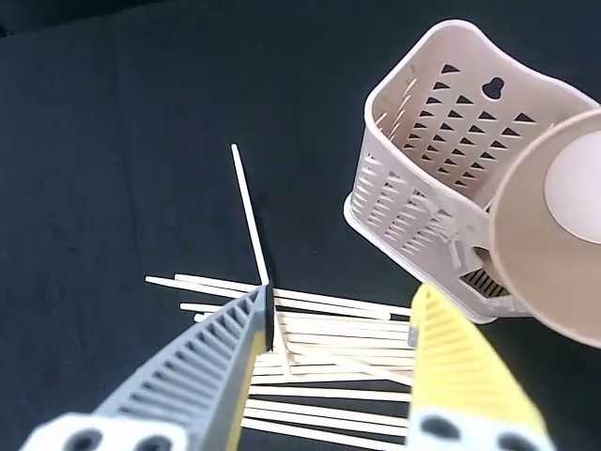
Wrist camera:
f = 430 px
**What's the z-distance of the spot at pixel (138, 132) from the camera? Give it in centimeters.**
about 37.2 cm

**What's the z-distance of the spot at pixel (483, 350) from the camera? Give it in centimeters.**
about 9.6 cm

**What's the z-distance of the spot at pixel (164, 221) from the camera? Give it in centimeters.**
about 35.3 cm

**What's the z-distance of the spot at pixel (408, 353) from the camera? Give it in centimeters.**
about 31.6 cm

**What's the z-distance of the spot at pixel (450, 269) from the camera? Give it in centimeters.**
about 27.9 cm

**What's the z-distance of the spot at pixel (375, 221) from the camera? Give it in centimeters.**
about 31.0 cm

